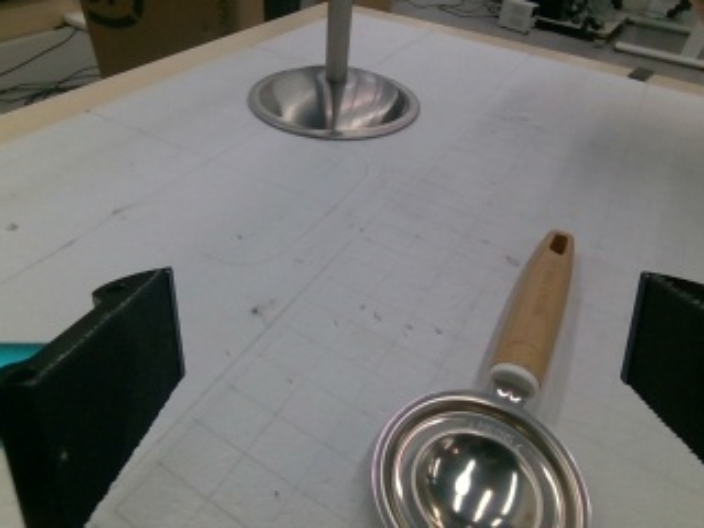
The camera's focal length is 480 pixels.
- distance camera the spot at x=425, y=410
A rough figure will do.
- 0.19 metres or so.
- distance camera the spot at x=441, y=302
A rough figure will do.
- 0.25 metres or so.
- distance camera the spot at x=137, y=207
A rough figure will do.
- 0.29 metres or so.
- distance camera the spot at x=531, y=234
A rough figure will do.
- 0.30 metres or so.
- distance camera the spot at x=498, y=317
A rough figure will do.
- 0.24 metres or so.
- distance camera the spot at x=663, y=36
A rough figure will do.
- 2.94 metres or so.
